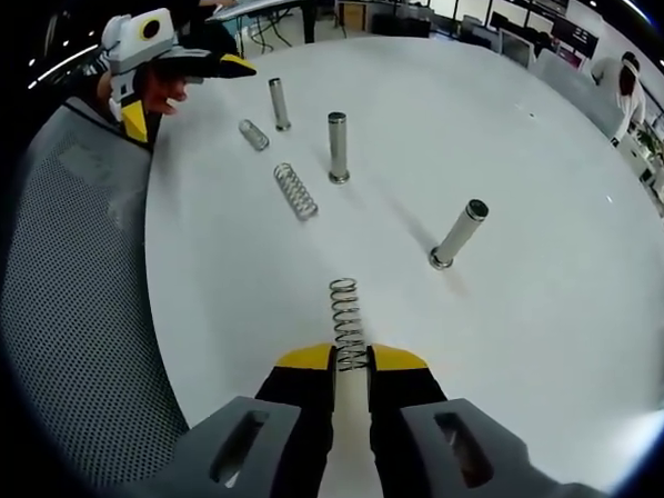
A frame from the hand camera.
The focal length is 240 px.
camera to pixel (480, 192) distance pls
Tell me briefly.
Roughly 0.173m from the viewpoint.

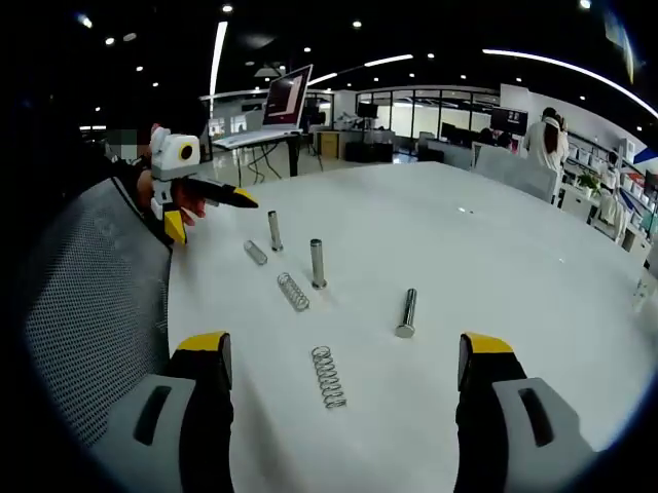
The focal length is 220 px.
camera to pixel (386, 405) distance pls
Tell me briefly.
Roughly 0.125m from the viewpoint.

